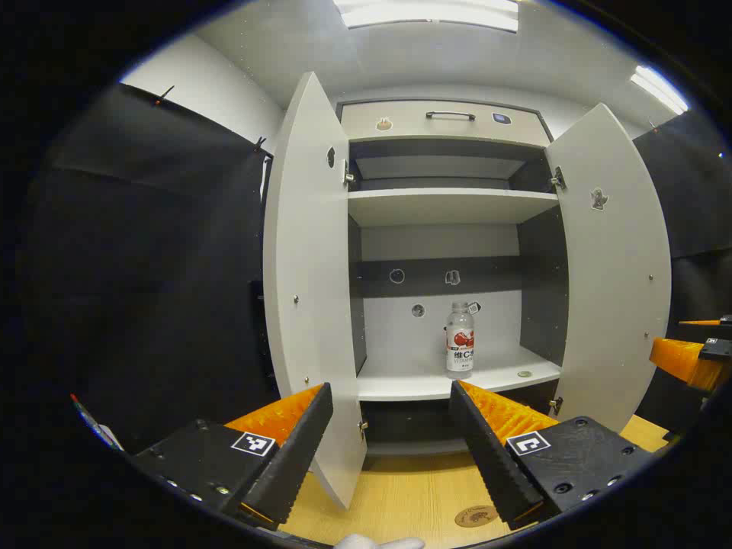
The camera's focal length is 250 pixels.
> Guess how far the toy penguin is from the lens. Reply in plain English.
I can't spot any toy penguin.
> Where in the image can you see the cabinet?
column 447, row 122
